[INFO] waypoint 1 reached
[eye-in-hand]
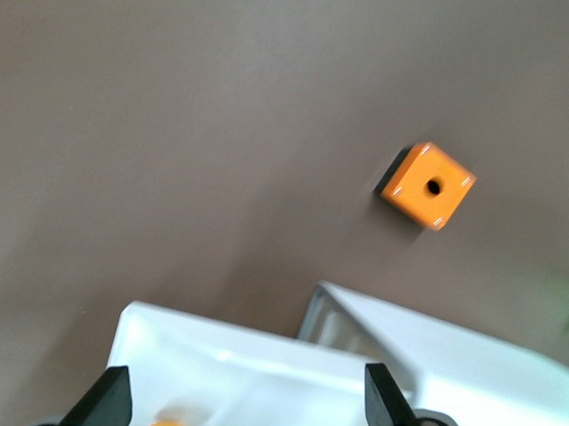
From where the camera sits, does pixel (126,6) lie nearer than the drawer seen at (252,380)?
No
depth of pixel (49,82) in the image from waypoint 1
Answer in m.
~0.455 meters
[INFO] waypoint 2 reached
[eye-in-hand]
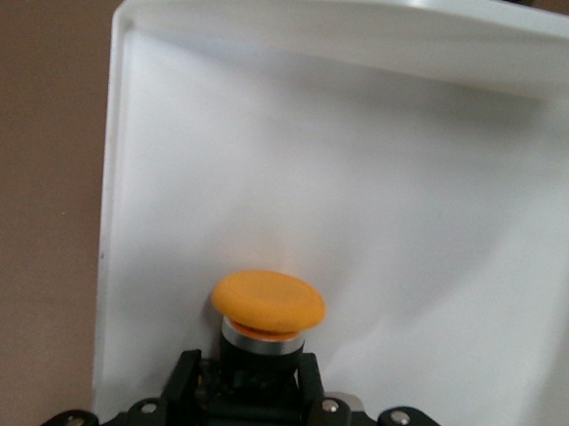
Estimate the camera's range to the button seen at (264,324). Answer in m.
~0.131 meters
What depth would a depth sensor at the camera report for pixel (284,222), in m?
~0.152 meters
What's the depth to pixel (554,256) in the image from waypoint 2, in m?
~0.177 meters
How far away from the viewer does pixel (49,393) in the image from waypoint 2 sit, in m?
~0.352 meters
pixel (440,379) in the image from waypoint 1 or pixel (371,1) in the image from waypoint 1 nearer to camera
Pixel (440,379) in the image from waypoint 1
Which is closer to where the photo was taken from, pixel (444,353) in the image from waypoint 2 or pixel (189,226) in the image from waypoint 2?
Pixel (189,226) in the image from waypoint 2
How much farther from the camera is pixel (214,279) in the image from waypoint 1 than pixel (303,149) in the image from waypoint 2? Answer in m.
0.354 meters
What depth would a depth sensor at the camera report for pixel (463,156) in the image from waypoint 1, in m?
~0.536 meters
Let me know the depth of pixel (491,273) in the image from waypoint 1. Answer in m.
~0.559 meters
